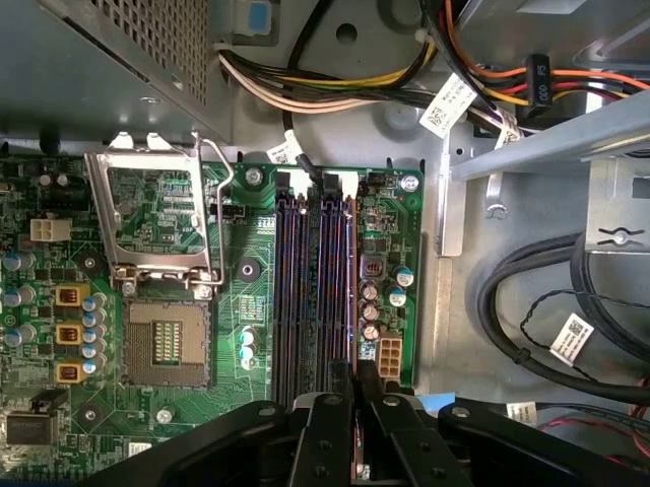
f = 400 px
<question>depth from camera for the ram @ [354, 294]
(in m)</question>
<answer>0.181 m</answer>
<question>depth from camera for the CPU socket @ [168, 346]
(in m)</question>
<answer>0.191 m</answer>
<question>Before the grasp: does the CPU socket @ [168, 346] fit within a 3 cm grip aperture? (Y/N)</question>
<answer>N</answer>
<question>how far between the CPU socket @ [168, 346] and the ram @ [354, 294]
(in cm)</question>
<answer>9.3 cm</answer>
